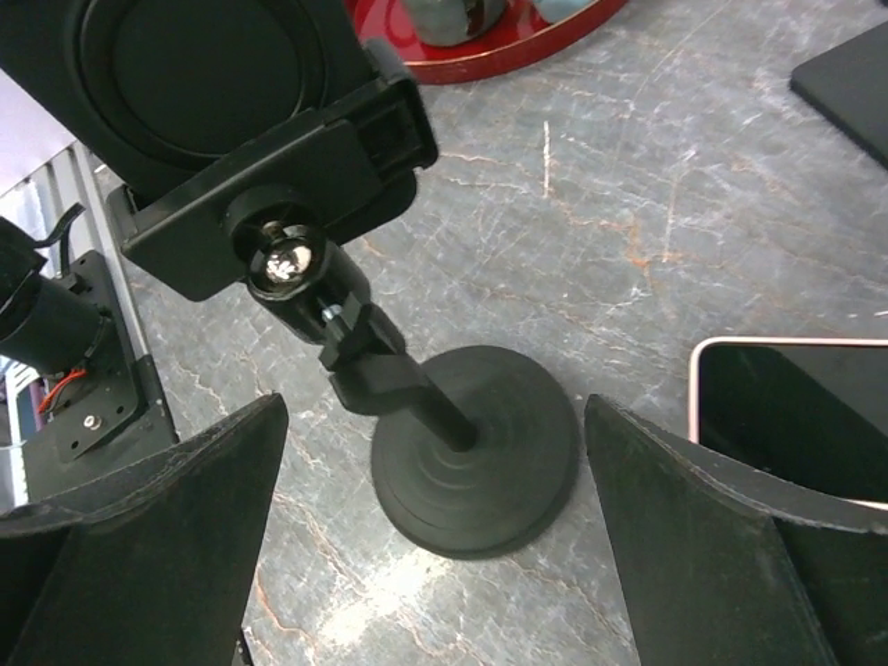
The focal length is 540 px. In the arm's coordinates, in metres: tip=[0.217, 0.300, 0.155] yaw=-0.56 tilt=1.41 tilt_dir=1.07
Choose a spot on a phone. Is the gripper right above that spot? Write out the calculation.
Phone: at (794, 408)
Going straight down, the gripper lands at: (527, 513)
Error right in the picture ≈ 0.123 m
Error up in the picture ≈ 0.033 m
Picture right, in the arm's axes = (cos(yaw), sin(yaw)) = (cos(-0.56), sin(-0.56)) = (0.847, -0.531)
Picture up, in the arm's axes = (-sin(yaw), cos(yaw)) = (0.531, 0.847)
Move = error right * picture right + error up * picture up = 0.123 * (0.847, -0.531) + 0.033 * (0.531, 0.847) = (0.122, -0.037) m
New position = tip + move = (0.217, 0.300) + (0.122, -0.037) = (0.339, 0.263) m
Length of the move = sqrt(0.122^2 + (-0.037)^2) = 0.127 m
Lined up (within 0.02 m)? 0.127 >= 0.02, so no
